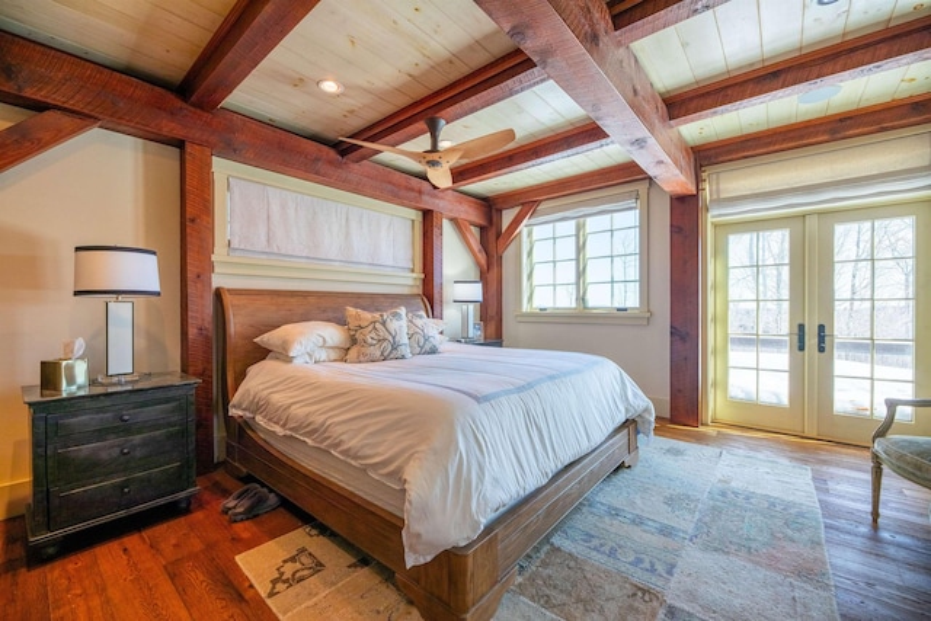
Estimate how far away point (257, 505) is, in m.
2.252
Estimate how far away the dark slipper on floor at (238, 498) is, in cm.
230.7
